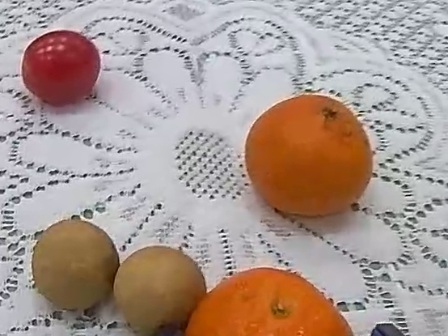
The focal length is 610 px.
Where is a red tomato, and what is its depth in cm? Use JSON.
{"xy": [60, 65], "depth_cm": 22.3}
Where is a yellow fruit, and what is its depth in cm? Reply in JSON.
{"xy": [158, 288], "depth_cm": 16.0}
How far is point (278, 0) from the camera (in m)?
0.329
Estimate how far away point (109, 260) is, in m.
0.166
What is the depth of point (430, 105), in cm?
28.4
